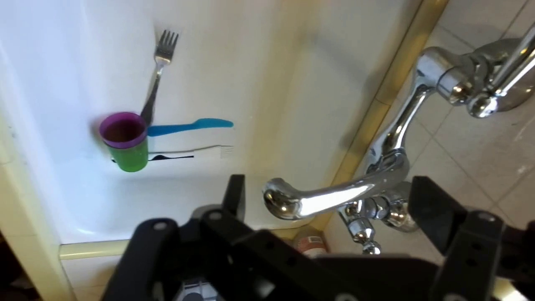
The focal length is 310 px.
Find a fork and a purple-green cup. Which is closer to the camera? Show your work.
Fork: pixel (164, 51), depth ≈ 51.7 cm
Purple-green cup: pixel (123, 126), depth ≈ 57.1 cm
Depths: 51.7 < 57.1
Answer: fork
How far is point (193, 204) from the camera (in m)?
0.65
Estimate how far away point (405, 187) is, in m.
0.42
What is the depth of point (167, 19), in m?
0.49
